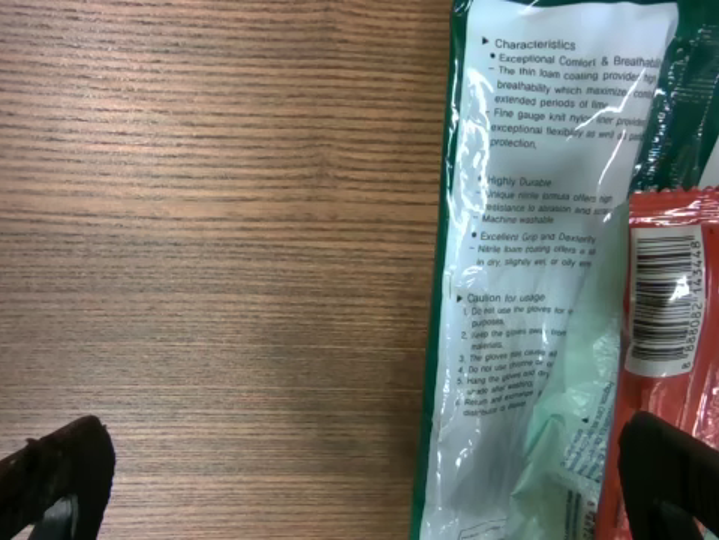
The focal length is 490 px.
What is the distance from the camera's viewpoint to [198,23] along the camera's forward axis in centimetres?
13.2

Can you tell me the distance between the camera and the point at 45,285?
14.9 cm

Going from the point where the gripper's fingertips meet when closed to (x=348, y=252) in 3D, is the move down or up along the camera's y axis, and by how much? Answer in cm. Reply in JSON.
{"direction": "up", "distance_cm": 3.9}

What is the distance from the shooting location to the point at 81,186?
0.466ft

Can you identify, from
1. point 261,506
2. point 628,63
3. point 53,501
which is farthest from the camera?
point 261,506

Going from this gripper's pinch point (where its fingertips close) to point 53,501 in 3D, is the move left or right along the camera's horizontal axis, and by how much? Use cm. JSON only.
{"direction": "left", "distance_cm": 4.7}

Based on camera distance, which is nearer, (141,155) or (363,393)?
(141,155)

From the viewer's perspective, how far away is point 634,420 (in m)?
0.087

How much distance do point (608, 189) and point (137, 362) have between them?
0.151 meters

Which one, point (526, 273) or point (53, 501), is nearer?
point (53, 501)

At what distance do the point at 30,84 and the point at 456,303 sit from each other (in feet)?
0.437

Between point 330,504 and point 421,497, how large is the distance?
0.036m

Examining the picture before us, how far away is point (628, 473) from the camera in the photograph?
83 mm

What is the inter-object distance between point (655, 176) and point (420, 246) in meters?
0.068

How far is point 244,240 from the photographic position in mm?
147

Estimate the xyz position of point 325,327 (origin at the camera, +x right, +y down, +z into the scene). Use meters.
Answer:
(-0.011, 0.018, 0.155)

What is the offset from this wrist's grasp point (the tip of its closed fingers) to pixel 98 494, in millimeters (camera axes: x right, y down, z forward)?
(-46, 5, -11)

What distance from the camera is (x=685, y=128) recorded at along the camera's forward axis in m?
0.128

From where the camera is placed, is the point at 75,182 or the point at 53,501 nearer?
the point at 53,501

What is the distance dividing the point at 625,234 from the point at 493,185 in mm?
37

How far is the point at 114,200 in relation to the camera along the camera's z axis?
0.470 feet

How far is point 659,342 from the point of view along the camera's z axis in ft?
0.335

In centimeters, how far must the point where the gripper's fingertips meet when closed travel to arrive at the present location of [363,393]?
6.6

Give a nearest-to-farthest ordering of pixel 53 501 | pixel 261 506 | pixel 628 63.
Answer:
pixel 53 501 → pixel 628 63 → pixel 261 506

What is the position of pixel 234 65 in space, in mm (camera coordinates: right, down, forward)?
(-35, -57, 135)

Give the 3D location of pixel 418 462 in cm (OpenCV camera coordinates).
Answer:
(1.9, 6.2, 15.6)

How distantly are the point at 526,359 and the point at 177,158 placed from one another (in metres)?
0.119
